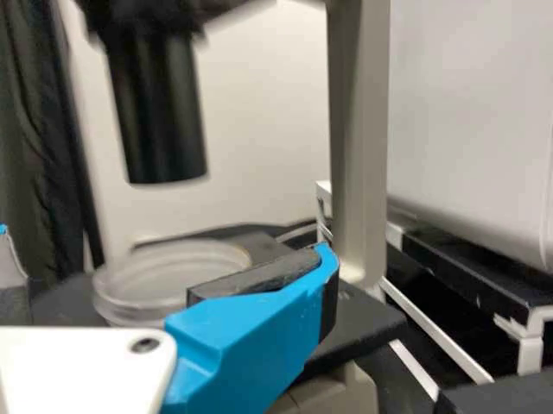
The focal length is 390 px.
[INFO] range offset the spot at pixel (221, 169) behind the spot at pixel (371, 258): 63 cm
[INFO] farther of the spot at pixel (486, 260) and the spot at pixel (368, 363): the spot at pixel (368, 363)
[INFO] the spot at pixel (79, 40)-the spot at pixel (435, 90) closer to camera: the spot at pixel (435, 90)
